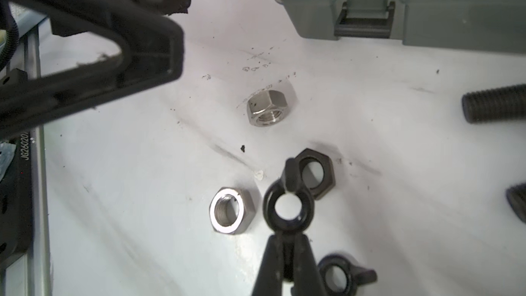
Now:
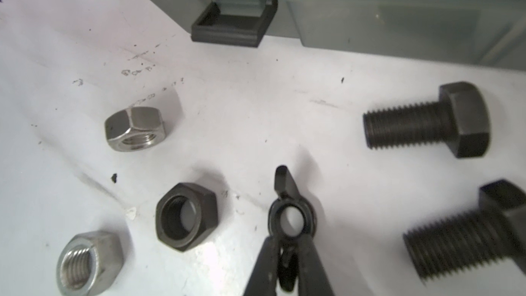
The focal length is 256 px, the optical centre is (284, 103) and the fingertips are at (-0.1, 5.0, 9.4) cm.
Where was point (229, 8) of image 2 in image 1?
[356, 13]
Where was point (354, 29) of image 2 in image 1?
[451, 29]
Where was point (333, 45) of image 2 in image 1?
[431, 43]
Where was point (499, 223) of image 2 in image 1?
out of view
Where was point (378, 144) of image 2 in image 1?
[479, 118]
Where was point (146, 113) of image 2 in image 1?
[278, 96]
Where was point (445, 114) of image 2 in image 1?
out of view
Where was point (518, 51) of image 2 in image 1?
out of view
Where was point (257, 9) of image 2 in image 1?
[380, 12]
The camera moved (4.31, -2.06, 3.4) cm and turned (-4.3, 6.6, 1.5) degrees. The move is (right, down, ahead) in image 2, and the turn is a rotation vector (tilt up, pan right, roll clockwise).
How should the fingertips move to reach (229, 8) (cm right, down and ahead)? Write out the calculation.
Match in image 1: (356, 13)
Lens distortion: small
Corrected for the turn = (356, 13) rotated by (4.3, -6.6, -1.5) degrees = (324, -8)
Shift in x = 324 - 229 = 95 px
Pixels from centre = 324 - 284 = 40 px
Depth = (focal length * move right - pixels from centre * move ahead) / shift = (256 * 4.31 - 40 * 3.4) / 95 = (1103.36 - 136) / 95 = 967.36 / 95 = 10.2 cm
Right of the camera ~ -2.2 cm
Down from the camera ~ -3.5 cm
Offset = (right, down, depth) - fingertips = (-2.2, -3.5, 10.2) - (-0.1, 5.0, 9.4) = (-2.1, -8.5, 0.8) cm
Between the fingers? no
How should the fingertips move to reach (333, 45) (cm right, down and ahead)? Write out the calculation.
Match in image 1: (431, 43)
Lens distortion: small
Corrected for the turn = (431, 43) rotated by (4.3, -6.6, -1.5) degrees = (395, 23)
Shift in x = 395 - 333 = 62 px
Pixels from centre = 395 - 284 = 111 px
Depth = (focal length * move right - pixels from centre * move ahead) / shift = (256 * 4.31 - 111 * 3.4) / 62 = (1103.36 - 377.4) / 62 = 725.96 / 62 = 11.7 cm
Right of the camera ~ 2.2 cm
Down from the camera ~ -2.5 cm
Offset = (right, down, depth) - fingertips = (2.2, -2.5, 11.7) - (-0.1, 5.0, 9.4) = (2.3, -7.5, 2.3) cm
Between the fingers? no
